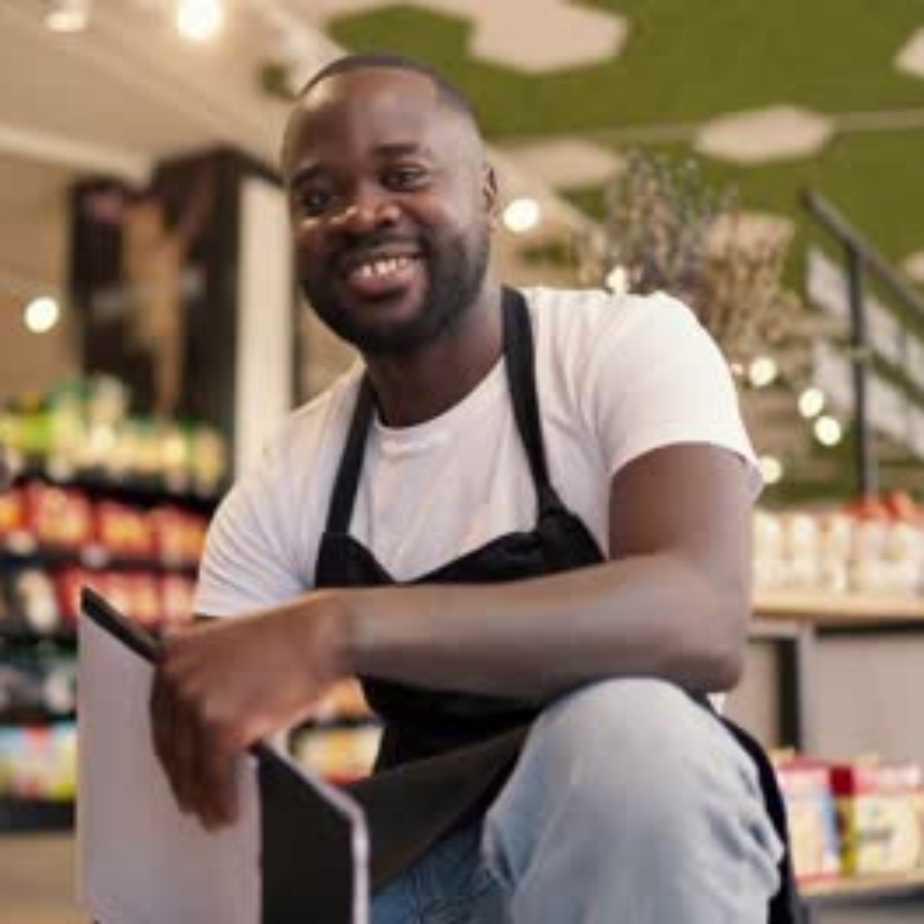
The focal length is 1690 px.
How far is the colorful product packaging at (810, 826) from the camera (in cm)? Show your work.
Edge pixels: (791, 751), (817, 883)
Real size ≈ 24.6 cm
Size in pixels = √((817 − 791)² + (883 − 751)²) = 135 px
Depth = focal length × real size / size in pixels = 1690 × 24.6 / 135 = 308.0 cm
